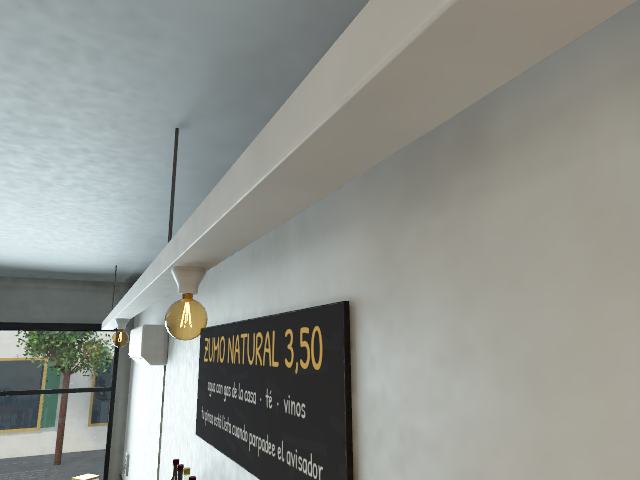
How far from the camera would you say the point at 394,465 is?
97.1cm

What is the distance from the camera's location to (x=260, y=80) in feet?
5.062

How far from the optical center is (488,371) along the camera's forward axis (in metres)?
0.774

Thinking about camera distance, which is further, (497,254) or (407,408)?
(407,408)

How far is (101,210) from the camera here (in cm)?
294.8

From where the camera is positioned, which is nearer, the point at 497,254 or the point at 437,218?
the point at 497,254

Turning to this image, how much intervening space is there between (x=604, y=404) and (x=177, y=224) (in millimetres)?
3035

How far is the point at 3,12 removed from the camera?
4.016 feet

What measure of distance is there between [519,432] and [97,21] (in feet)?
4.514

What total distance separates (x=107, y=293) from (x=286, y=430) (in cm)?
518.2

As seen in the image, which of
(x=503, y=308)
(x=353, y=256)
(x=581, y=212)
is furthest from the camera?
(x=353, y=256)

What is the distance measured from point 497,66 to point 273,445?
1402 millimetres

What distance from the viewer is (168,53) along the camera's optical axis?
1.399 m

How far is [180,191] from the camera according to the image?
8.563 feet

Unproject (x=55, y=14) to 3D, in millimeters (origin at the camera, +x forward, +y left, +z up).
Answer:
(1233, 697, 594)

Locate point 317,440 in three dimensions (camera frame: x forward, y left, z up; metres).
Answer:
(1.243, 0.007, -0.533)

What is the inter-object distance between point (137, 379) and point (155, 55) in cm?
449.1

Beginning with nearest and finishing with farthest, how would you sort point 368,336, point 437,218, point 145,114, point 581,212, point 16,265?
1. point 581,212
2. point 437,218
3. point 368,336
4. point 145,114
5. point 16,265

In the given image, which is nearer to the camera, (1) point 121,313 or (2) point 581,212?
(2) point 581,212

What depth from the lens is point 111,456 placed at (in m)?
5.569

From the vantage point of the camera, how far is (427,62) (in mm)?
396

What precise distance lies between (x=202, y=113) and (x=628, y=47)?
1436 mm

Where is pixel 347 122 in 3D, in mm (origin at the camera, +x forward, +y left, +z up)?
(500, -29, 126)
